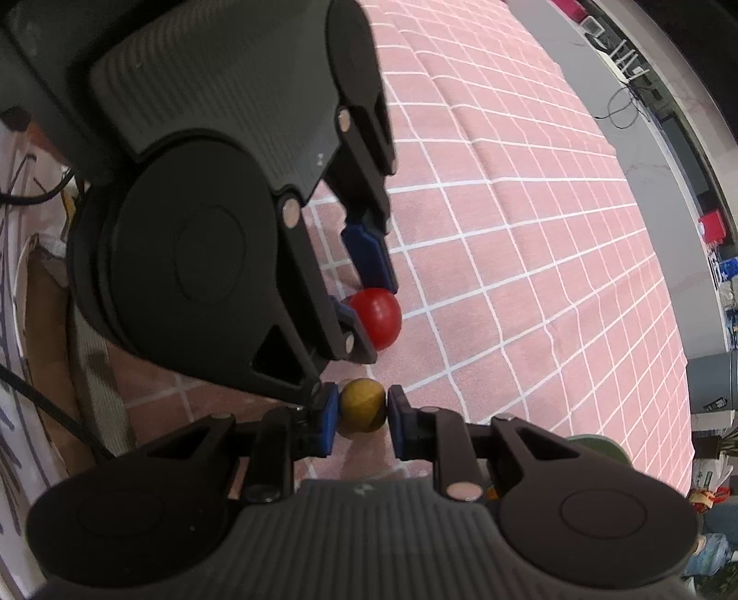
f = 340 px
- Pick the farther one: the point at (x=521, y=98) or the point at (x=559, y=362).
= point at (x=521, y=98)
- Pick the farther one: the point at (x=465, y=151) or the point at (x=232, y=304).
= point at (x=465, y=151)
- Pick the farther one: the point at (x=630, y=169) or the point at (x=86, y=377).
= point at (x=630, y=169)
